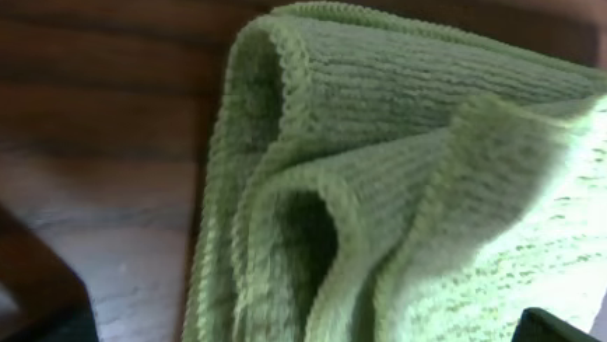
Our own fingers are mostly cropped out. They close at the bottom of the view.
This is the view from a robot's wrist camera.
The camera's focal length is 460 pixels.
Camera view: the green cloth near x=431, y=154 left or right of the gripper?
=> Right, judging by the image.
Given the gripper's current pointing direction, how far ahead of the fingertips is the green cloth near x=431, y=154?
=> Approximately 0.006 m.
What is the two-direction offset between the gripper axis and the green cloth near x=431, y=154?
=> It's 0.025 m to the right and 0.037 m up in the gripper's frame.
